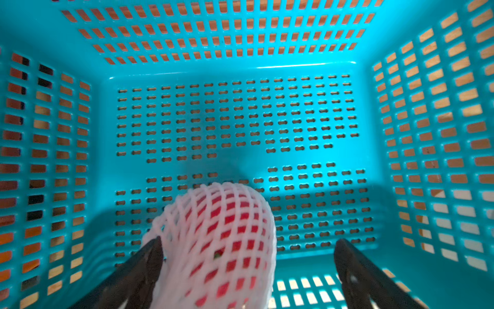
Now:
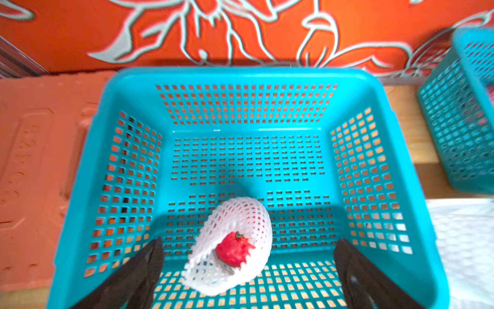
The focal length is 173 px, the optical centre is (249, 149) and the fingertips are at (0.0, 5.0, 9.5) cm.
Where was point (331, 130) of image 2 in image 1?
[373, 62]
